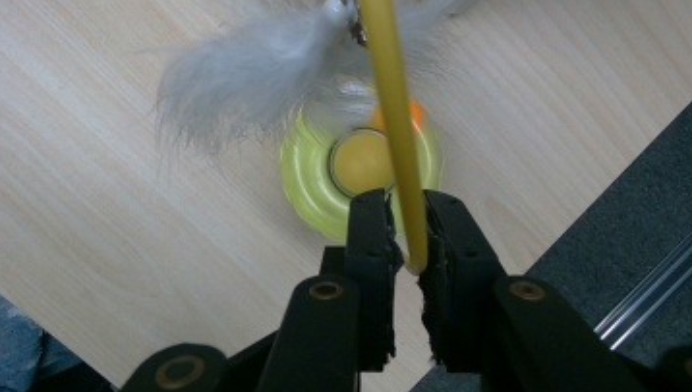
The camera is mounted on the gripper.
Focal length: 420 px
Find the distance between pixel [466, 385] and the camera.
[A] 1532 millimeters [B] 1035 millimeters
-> B
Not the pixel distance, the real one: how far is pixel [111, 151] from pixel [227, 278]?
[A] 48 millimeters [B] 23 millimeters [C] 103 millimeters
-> C
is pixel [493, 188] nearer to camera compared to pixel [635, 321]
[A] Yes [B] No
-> A
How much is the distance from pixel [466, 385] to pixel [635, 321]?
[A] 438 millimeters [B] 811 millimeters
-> A
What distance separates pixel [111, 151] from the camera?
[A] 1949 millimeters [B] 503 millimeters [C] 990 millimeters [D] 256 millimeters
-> D
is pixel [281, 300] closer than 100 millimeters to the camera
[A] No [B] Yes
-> A
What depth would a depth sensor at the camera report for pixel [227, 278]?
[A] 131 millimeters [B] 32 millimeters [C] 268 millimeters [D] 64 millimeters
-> C
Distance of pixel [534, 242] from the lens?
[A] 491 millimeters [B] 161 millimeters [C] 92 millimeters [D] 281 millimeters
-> D
